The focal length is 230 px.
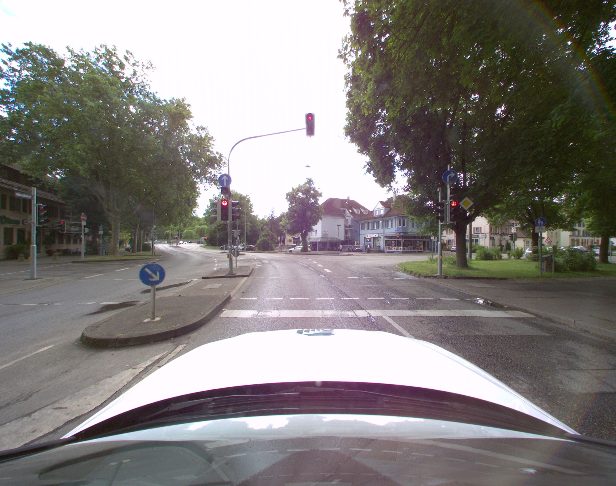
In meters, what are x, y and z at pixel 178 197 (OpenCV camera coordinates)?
(-18.17, -5.93, 31.34)

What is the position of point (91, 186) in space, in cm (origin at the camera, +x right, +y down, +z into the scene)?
(-2253, -555, 2350)

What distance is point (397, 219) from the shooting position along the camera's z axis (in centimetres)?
4360

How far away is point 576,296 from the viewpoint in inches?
268

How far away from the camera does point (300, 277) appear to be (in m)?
10.3

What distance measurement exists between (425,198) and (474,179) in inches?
108

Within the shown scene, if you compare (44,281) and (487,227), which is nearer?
(44,281)

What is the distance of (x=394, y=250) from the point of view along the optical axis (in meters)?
44.6

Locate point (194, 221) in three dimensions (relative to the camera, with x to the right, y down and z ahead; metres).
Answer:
(-27.44, -4.55, 53.67)

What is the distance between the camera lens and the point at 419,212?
559 inches

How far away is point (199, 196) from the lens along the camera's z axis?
36547 millimetres

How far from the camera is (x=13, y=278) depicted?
10907 mm

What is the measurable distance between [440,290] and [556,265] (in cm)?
1159

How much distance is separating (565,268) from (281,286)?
57.7 ft

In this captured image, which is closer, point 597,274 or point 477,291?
point 477,291

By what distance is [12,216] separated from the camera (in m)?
21.6

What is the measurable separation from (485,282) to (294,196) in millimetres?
31070

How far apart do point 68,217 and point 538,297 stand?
42625mm

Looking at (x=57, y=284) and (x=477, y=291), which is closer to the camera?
(x=477, y=291)

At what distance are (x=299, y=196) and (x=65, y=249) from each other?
3163 centimetres

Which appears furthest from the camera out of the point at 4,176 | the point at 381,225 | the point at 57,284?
the point at 381,225

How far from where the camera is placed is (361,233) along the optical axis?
2130 inches

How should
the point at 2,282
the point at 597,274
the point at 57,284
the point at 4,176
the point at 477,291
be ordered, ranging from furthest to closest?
the point at 4,176, the point at 597,274, the point at 2,282, the point at 57,284, the point at 477,291
